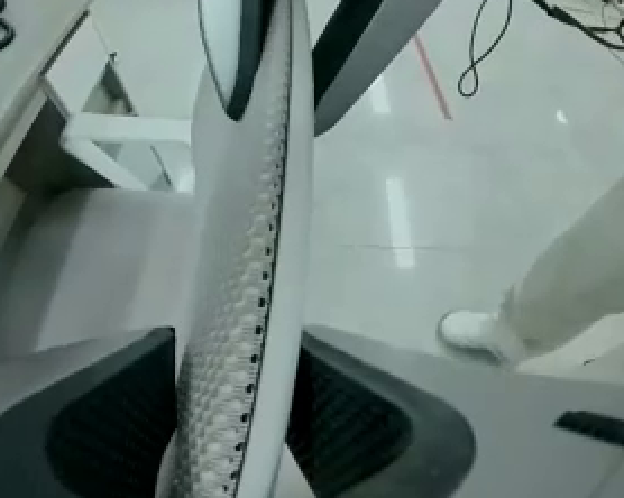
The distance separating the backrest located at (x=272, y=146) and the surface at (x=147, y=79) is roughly 1600 mm.
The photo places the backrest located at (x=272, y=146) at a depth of 94 mm.
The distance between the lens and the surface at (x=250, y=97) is 112 mm.
